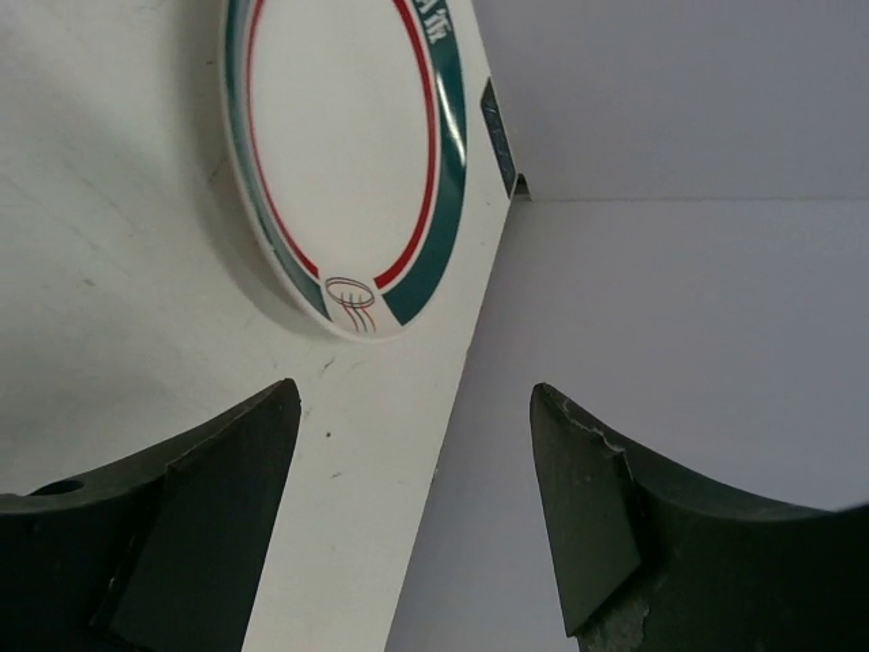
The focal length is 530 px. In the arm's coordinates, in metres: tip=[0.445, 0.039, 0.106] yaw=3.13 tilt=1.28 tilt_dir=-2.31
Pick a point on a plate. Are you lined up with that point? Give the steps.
Plate: at (345, 91)
Where the gripper would land if it went straight down: (186, 368)
Offset right in the picture: about 0.091 m
Offset up in the picture: about 0.122 m
Picture right, in the arm's axes = (cos(yaw), sin(yaw)) = (cos(3.13), sin(3.13)) = (-1.000, 0.012)
Picture up, in the arm's axes = (-sin(yaw), cos(yaw)) = (-0.012, -1.000)
Move = offset right * picture right + offset up * picture up = 0.091 * (-1.000, 0.012) + 0.122 * (-0.012, -1.000) = (-0.092, -0.121) m
Goal = tip + move = (0.445, 0.039) + (-0.092, -0.121) = (0.353, -0.082) m
Distance to move = sqrt((-0.092)^2 + (-0.121)^2) = 0.152 m
Lined up (within 0.02 m)? 0.152 >= 0.02, so no
